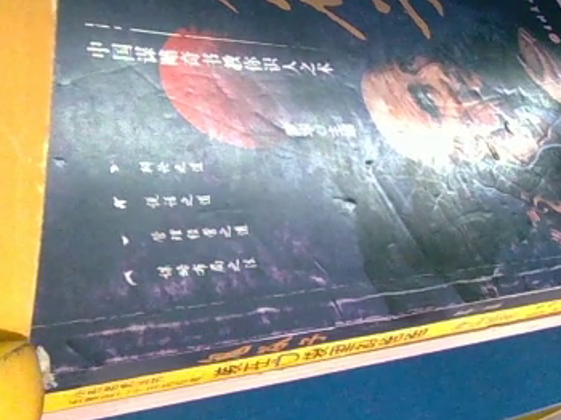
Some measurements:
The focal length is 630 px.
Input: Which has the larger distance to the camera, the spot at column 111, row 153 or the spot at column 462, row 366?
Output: spot at column 462, row 366
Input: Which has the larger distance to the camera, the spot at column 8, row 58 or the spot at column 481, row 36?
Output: spot at column 481, row 36
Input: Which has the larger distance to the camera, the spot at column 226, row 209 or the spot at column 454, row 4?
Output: spot at column 454, row 4
